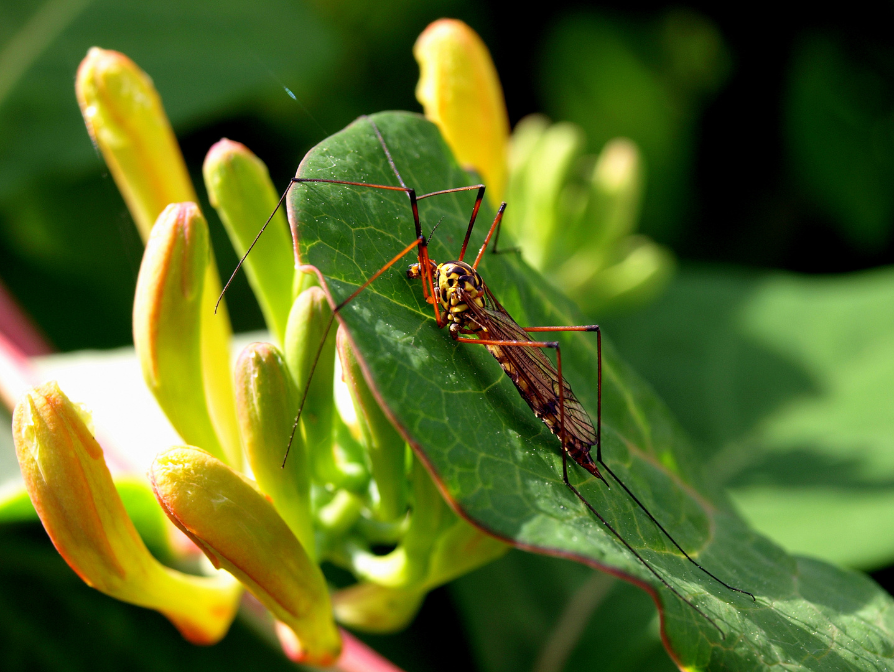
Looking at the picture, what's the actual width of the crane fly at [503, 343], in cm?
About 1.9 centimetres across.

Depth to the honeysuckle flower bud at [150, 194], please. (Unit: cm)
Its depth is about 6.9 centimetres.

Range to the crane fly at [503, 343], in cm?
Its depth is about 6.3 centimetres.

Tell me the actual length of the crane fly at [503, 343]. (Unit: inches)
Probably 1.3 inches.

